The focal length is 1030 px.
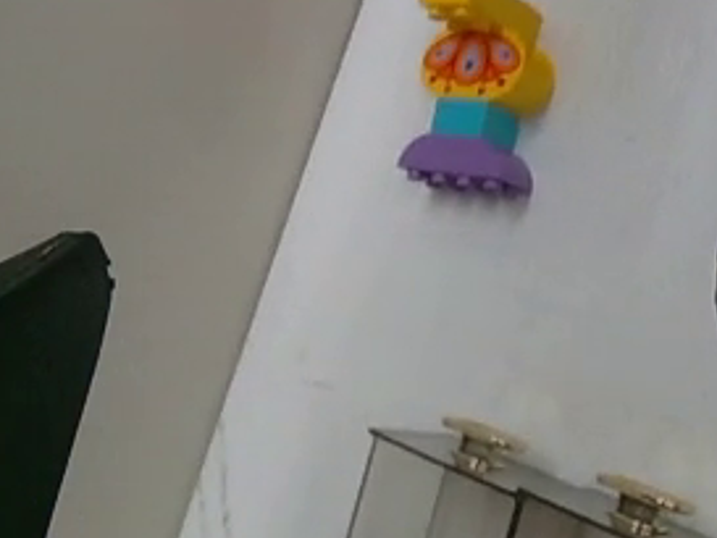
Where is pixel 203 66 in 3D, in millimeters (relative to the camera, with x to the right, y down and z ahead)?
(-82, -108, 544)

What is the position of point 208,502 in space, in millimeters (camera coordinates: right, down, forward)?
(-84, 132, 617)

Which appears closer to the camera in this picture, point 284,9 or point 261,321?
point 284,9

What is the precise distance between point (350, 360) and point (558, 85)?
18.5 centimetres

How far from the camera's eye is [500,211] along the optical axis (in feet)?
1.711

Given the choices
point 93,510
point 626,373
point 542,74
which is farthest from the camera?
point 93,510

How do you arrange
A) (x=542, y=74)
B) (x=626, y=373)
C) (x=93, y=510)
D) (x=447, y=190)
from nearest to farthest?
(x=626, y=373)
(x=542, y=74)
(x=447, y=190)
(x=93, y=510)

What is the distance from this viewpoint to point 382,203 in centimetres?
57.2

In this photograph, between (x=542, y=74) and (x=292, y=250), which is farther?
(x=292, y=250)

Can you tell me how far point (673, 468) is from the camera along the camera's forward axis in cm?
44.4

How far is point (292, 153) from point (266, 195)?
2.9 centimetres

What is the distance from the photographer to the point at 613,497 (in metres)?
0.451

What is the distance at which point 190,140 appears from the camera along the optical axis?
553 mm

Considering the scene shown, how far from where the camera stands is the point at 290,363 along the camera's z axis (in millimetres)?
595

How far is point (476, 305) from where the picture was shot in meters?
0.522

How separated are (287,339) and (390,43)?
18.0 centimetres

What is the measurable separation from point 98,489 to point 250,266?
0.144 meters

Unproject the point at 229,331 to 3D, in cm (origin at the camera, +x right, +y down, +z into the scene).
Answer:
(-7.3, 3.5, 61.2)

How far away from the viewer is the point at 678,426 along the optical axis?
1.460 ft

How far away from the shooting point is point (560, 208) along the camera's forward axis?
0.499 m

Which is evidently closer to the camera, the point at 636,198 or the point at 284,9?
the point at 636,198

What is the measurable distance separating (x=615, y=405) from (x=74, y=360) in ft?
1.173
